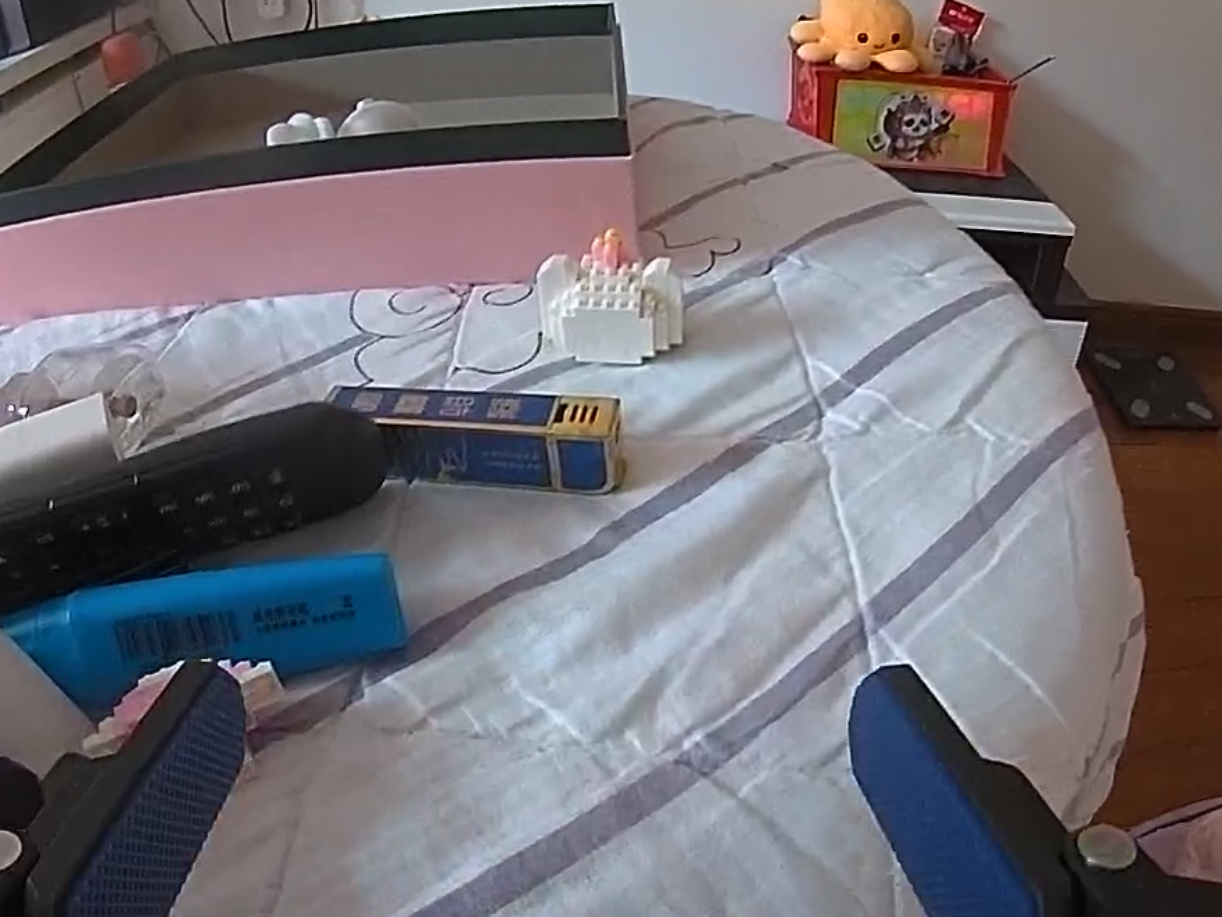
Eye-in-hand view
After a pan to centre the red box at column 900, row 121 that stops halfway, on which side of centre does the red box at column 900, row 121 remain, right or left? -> right
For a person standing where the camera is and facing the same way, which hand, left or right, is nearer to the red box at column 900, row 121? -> right
